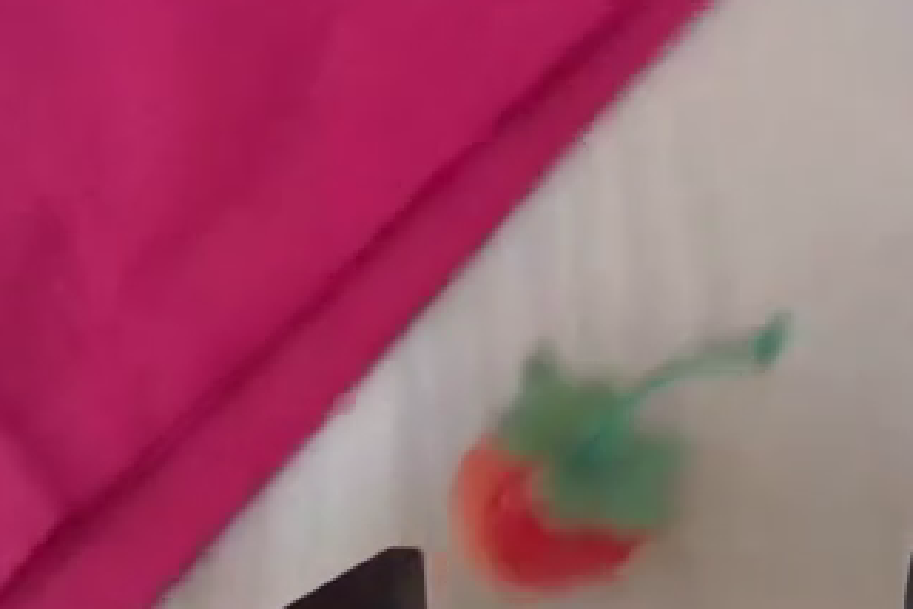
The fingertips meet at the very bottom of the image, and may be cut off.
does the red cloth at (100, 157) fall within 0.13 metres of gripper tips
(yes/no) yes
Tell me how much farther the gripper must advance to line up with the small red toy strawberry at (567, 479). 2.6 centimetres
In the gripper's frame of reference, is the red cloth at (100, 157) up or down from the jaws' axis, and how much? 4.8 centimetres up
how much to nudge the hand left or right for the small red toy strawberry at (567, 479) 1.3 centimetres left
